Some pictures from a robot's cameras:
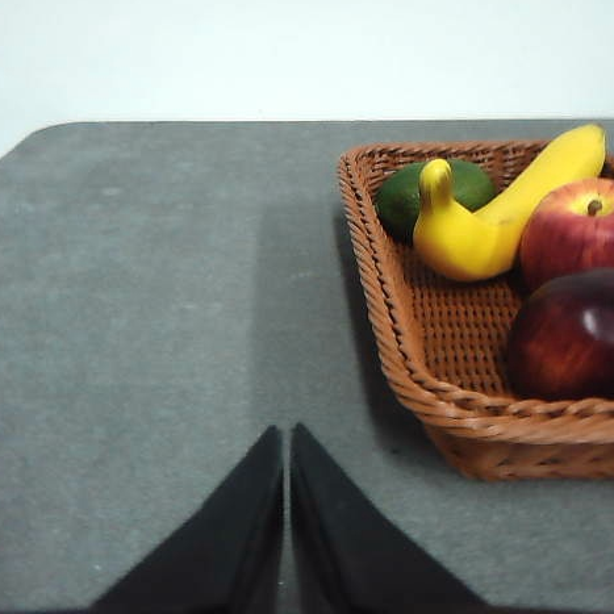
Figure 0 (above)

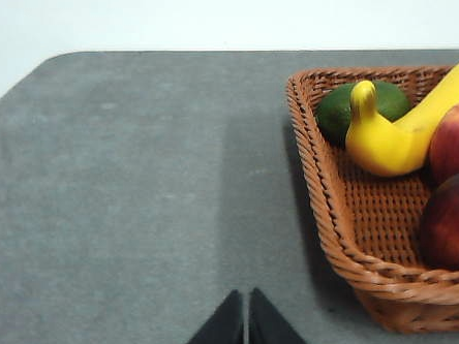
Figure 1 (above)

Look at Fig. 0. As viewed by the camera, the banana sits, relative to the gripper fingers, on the right.
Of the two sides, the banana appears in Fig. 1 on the right.
